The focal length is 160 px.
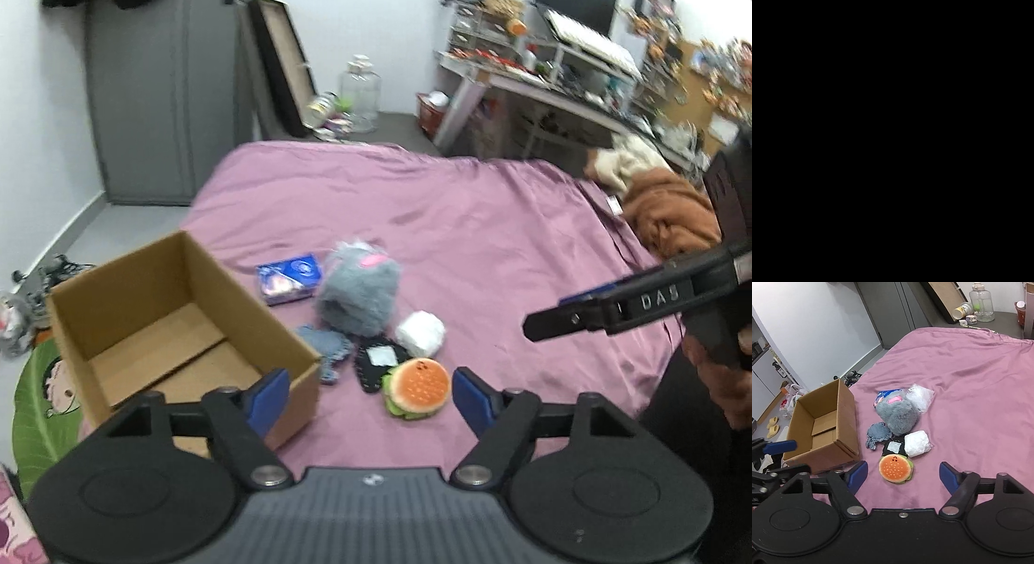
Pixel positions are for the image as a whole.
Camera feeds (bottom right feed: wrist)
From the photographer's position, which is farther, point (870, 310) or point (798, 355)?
point (870, 310)

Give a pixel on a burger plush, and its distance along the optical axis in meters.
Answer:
(895, 469), 0.270 meters

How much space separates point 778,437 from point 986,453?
5.959ft

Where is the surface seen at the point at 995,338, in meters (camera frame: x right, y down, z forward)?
(0.350, -0.297, 0.424)

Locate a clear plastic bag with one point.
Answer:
[919, 397]

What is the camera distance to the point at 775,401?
1.987 m

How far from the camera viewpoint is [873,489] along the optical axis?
0.972 feet

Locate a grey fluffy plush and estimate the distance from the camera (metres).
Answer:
(897, 415), 0.293 metres

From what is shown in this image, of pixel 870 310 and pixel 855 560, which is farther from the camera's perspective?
pixel 870 310

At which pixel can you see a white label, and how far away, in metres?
(893, 448), 0.316 metres

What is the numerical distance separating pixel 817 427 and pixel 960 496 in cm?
46.2

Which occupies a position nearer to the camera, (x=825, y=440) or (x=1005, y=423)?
(x=1005, y=423)

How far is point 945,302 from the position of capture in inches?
26.01

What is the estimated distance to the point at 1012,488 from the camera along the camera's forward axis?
0.067m

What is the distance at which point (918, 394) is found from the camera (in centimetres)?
36.3

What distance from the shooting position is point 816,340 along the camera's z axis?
1.154m

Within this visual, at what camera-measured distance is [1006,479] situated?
0.072 metres

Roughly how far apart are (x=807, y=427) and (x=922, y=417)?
0.325 meters

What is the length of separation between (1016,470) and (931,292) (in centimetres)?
83.6

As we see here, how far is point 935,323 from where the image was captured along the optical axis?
68.3 centimetres

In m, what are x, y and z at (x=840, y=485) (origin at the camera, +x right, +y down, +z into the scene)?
(-0.028, 0.032, 0.077)
